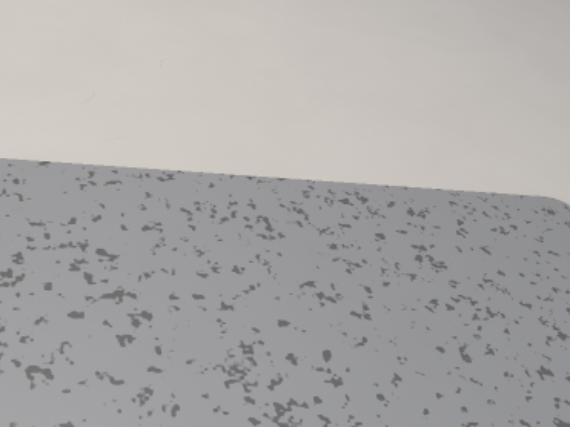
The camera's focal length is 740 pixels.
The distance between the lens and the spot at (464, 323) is 30 centimetres.
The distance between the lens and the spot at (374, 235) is 33 centimetres.
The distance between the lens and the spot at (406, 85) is 48 centimetres.
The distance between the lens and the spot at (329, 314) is 28 centimetres.
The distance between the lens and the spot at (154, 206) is 31 centimetres.
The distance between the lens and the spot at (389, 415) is 25 centimetres.
